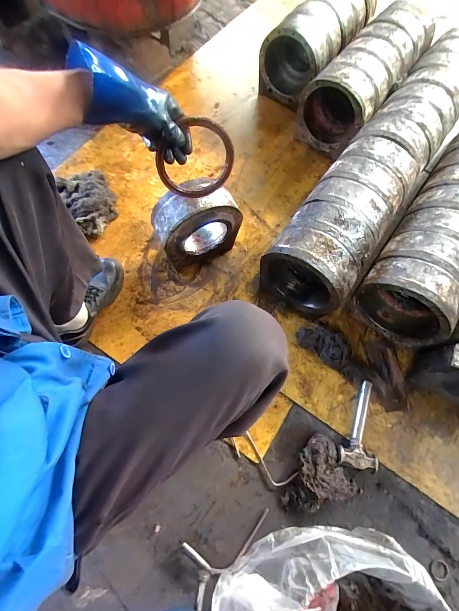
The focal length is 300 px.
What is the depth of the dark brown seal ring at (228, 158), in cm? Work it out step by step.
Opposite edges: (194, 116), (194, 198)
True size ~ 15.7 cm
Apparent size = 198 - 116 = 82 px
Depth = focal length * true size / apparent size = 300 * 15.7 / 82 = 57.4 cm
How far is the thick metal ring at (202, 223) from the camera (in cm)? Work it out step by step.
Opposite edges: (160, 245), (236, 203)
True size ~ 23.5 cm
Apparent size = sqrt((236 - 160)**2 + (245 - 203)**2) = 87 px
Depth = focal length * true size / apparent size = 300 * 23.5 / 87 = 81.0 cm
